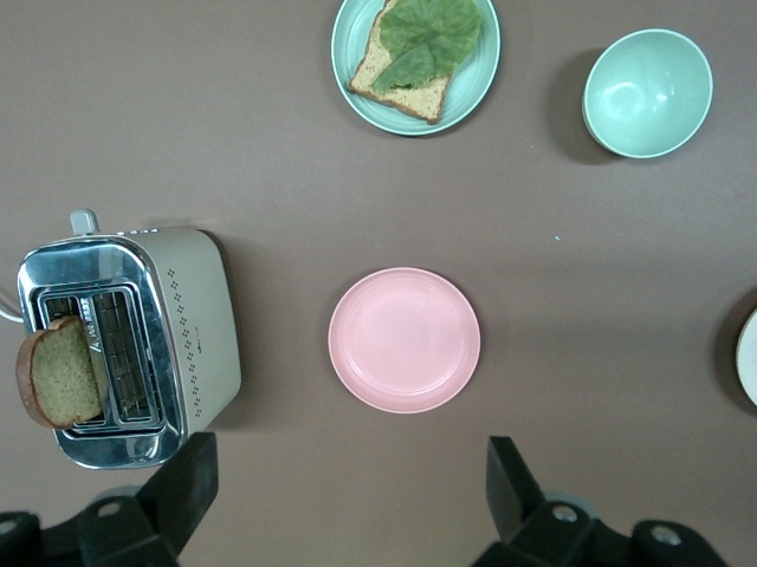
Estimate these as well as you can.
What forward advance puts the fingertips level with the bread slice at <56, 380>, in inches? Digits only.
10.7
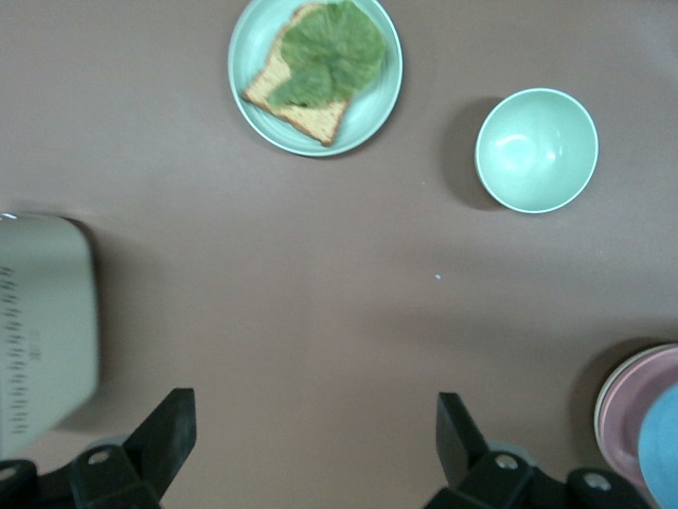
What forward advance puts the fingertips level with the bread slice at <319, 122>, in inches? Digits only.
13.0
